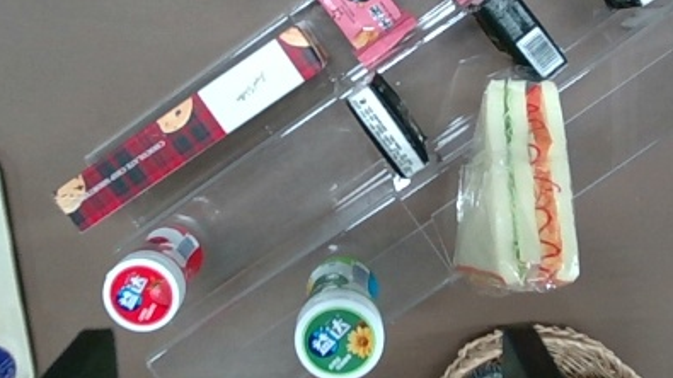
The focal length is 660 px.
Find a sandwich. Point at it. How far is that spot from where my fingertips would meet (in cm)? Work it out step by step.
Where the fingertips would meet: at (315, 333), depth ≈ 15.5 cm
Sandwich: at (520, 183), depth ≈ 40.6 cm
Ahead = object depth - fingertip depth = 40.6 - 15.5 = 25.1 cm
Right of the fingertips ≈ 11.1 cm
Down from the fingertips ≈ -0.7 cm
Distance = √(ahead² + right² + down²) = √(25.1² + 11.1² + (-0.7)²) = 27.5 cm
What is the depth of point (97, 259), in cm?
63.8
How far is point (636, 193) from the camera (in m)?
0.624
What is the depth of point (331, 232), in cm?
62.8
